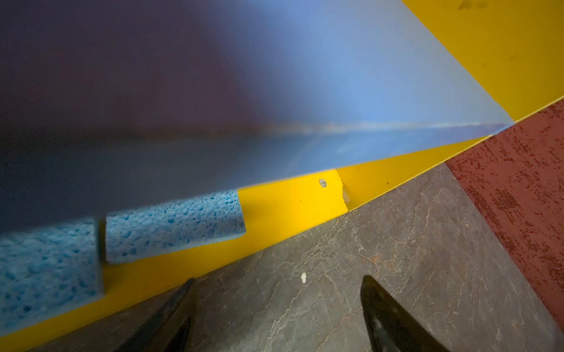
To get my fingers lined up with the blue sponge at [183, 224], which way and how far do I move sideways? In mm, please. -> left: 59
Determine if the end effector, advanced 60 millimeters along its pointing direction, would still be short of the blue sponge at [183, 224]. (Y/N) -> N.
